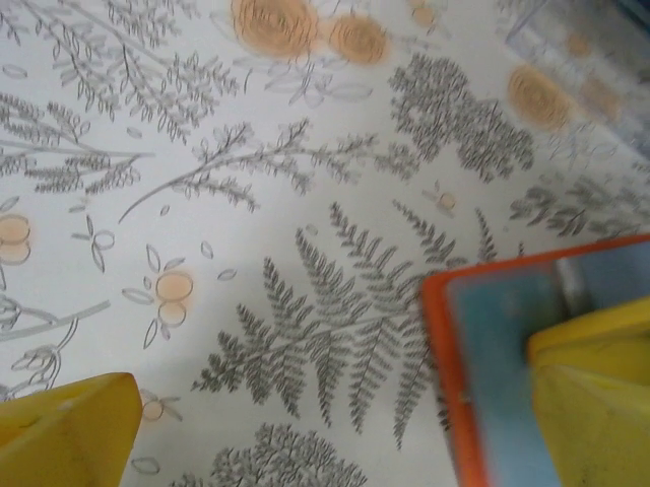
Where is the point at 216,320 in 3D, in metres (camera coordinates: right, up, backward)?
(-0.042, -0.029, -0.149)

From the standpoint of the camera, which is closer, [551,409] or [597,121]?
[551,409]

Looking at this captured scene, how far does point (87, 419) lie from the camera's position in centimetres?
7.6

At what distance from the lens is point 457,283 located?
0.563ft

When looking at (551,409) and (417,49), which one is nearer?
(551,409)

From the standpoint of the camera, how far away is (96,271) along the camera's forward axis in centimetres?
14.1

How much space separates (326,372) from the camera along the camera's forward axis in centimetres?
15.6

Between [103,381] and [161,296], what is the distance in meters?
0.06

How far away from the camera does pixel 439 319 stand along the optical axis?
0.553 ft

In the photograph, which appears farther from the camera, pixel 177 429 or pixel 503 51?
pixel 503 51

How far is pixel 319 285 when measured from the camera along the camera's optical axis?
162 mm

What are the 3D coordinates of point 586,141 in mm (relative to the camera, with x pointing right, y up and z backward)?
(145, 58, -220)

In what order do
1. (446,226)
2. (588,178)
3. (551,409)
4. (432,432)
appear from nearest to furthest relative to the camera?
(551,409) < (432,432) < (446,226) < (588,178)

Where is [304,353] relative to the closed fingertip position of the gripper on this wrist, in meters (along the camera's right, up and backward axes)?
(-0.011, -0.008, -0.061)

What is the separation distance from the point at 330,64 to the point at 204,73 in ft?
0.19

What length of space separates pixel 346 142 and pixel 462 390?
0.388 ft

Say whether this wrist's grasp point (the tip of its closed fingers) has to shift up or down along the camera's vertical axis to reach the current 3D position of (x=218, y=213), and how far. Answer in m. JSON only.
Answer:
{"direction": "up", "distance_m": 0.047}

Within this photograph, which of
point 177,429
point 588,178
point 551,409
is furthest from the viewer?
point 588,178

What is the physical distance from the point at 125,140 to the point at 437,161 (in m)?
0.14

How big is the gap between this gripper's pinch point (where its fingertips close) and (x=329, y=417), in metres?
0.07

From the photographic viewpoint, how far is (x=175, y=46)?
167 millimetres

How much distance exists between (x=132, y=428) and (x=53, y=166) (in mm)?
105

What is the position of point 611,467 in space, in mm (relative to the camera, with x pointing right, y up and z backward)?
(50, -39, -69)

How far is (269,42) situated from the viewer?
0.591 feet

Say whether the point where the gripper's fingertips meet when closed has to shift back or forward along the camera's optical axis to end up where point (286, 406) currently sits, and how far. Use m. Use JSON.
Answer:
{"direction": "forward", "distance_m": 0.055}

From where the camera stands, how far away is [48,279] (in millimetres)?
137

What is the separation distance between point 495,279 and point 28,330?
182mm
